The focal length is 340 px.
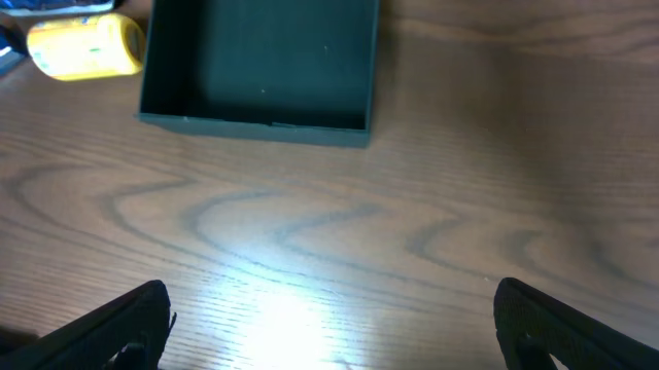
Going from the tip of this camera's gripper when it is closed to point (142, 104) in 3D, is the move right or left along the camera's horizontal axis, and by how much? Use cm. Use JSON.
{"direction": "left", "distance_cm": 15.9}

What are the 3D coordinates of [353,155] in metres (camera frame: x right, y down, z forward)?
(0.028, -0.029, 0.345)

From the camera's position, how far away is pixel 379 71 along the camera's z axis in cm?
34.7

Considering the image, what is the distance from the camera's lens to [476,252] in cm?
33.2

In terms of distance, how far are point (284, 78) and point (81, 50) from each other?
192 mm

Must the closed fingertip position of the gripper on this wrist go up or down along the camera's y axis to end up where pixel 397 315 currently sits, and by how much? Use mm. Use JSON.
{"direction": "down", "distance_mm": 97}

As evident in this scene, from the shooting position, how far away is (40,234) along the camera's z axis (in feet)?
1.191

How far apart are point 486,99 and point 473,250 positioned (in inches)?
6.06

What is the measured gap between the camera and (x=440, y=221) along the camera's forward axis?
0.336m

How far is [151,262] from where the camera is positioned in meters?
0.353

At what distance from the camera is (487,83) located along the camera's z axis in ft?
1.112

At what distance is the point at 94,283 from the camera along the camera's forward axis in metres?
0.357

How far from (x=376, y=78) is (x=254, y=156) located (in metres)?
0.151

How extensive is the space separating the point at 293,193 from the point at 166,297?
0.823 ft

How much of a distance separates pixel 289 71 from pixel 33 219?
32.6 cm

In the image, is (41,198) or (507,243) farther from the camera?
(41,198)

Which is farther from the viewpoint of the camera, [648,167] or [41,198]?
[41,198]

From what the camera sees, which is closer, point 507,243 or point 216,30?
point 507,243

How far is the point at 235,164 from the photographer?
35.2 centimetres

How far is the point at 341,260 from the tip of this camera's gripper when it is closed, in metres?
0.250

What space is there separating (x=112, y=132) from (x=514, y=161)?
425 mm

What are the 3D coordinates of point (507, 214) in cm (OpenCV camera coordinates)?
(18.0, 3.1, 33.2)

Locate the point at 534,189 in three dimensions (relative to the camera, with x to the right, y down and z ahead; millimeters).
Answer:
(208, 6, 331)

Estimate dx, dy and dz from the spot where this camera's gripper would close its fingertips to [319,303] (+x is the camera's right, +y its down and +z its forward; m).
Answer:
(-0.007, 0.088, 0.245)

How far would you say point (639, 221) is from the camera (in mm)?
323
